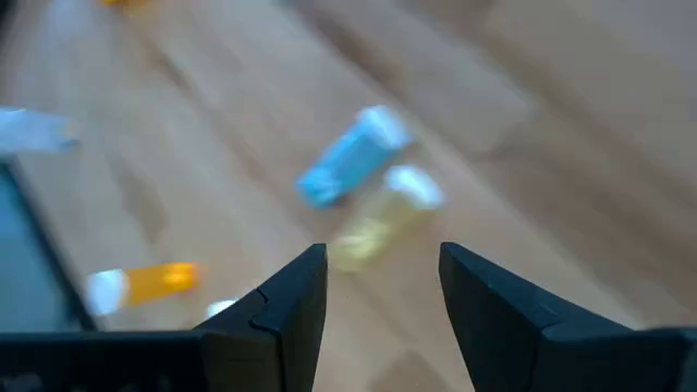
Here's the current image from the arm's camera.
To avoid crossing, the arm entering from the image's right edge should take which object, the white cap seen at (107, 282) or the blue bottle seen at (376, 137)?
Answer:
The blue bottle.
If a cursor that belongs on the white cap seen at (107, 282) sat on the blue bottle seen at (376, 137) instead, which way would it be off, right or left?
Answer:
Right.
